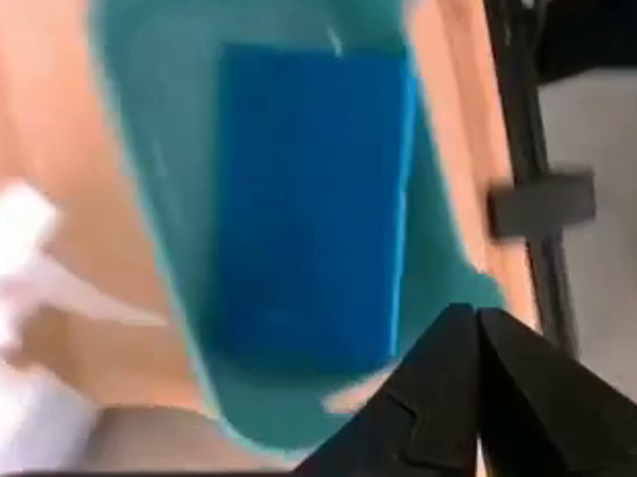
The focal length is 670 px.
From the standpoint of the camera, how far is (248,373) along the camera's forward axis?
234 millimetres

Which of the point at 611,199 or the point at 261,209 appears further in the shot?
the point at 611,199

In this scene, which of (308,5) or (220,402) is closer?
(220,402)

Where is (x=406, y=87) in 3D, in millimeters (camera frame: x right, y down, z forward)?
(30, -51, 221)

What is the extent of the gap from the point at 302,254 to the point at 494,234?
98mm

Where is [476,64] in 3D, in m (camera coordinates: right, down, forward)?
(0.069, -0.076, 0.281)

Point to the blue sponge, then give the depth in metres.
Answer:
(308, 199), 0.233 metres

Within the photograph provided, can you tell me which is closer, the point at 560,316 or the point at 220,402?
the point at 220,402

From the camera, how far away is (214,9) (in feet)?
0.775

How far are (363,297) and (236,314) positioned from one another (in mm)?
47

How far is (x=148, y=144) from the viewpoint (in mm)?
237

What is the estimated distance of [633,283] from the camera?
1318 mm

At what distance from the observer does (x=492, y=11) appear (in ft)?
0.924

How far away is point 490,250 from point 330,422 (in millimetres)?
119

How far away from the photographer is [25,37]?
0.226 metres

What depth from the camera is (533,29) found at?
11.34 inches

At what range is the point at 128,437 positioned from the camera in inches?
9.66

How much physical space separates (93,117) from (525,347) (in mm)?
189

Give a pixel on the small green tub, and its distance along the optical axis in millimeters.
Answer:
(130, 115), 234 millimeters
